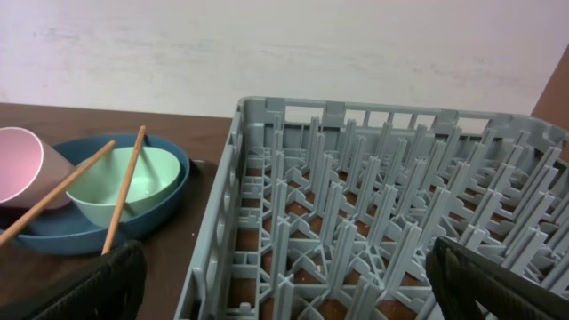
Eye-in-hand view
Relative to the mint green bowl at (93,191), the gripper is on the right.
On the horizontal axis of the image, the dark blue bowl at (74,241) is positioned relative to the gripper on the left.
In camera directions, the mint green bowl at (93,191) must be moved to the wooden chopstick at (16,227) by 2 mm left, 19 mm down and 98 mm back.
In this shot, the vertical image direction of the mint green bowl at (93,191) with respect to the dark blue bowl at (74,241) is up.
